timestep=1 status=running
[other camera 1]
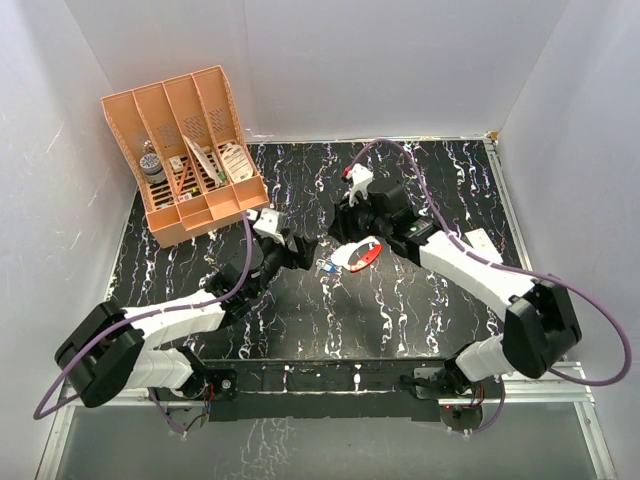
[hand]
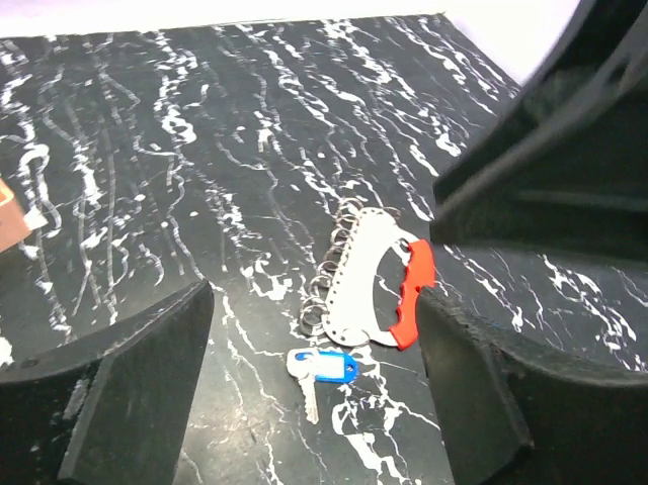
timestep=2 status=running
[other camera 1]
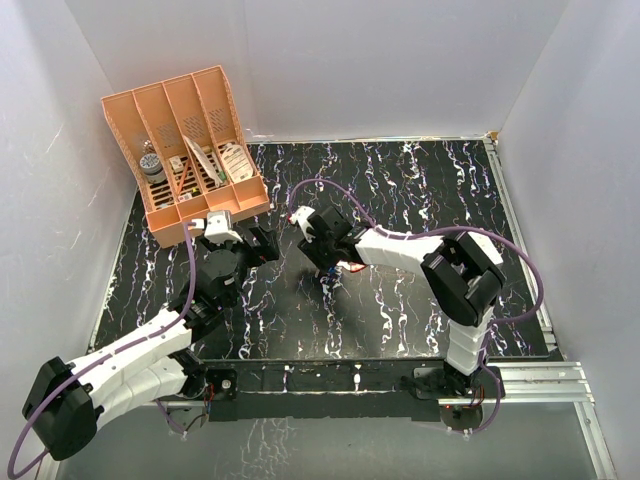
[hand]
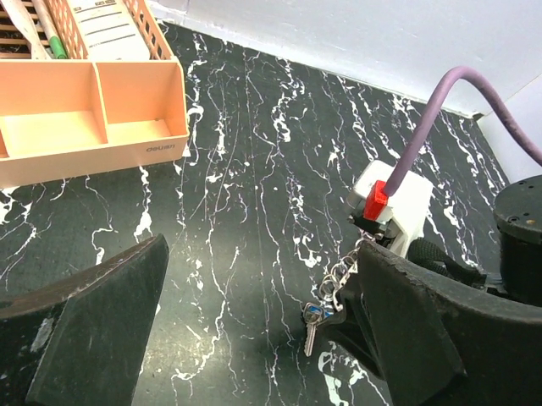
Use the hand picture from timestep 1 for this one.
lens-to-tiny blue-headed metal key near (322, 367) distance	30 centimetres
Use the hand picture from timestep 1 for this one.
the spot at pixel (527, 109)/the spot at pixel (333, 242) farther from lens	the spot at pixel (333, 242)
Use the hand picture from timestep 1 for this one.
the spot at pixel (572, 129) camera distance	11 centimetres
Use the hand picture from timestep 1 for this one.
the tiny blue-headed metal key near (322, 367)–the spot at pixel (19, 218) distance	25 centimetres
